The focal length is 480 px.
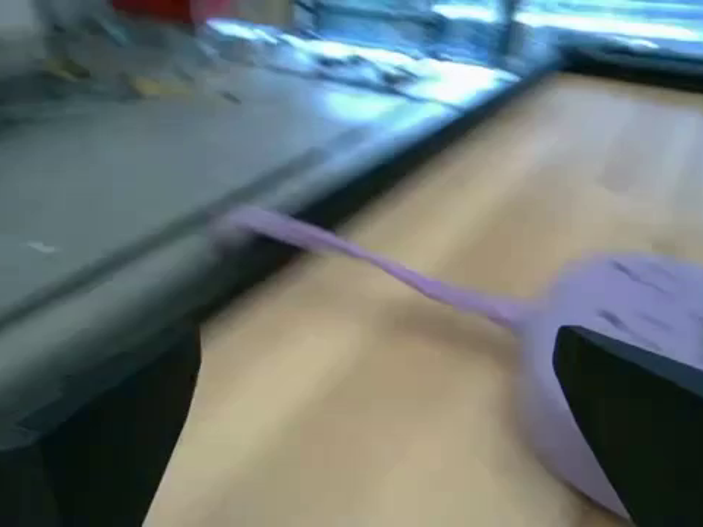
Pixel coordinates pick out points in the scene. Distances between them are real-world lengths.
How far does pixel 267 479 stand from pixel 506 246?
188 mm

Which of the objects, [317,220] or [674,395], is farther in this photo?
[317,220]

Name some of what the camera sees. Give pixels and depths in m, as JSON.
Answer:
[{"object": "hub", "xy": [653, 315], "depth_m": 0.188}]

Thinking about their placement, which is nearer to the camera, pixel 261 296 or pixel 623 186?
pixel 261 296

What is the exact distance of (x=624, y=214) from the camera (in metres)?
0.312

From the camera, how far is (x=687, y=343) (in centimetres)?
17.6

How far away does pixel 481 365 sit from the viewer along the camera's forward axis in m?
0.203

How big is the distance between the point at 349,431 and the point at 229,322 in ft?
0.266

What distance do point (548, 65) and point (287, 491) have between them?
23.22 inches

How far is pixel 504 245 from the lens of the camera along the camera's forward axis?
28.0 centimetres

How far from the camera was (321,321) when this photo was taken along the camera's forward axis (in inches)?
8.79

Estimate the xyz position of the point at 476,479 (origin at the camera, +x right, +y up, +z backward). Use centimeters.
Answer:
(4.2, -7.3, -16.0)

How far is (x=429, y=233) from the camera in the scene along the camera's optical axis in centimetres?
28.7

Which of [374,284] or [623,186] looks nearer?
[374,284]

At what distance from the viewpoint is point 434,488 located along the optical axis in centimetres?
15.7

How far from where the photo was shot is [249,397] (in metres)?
0.185

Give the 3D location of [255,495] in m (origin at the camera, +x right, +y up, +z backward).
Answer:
(-0.032, -0.076, -0.152)

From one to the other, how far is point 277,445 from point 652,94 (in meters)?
0.579
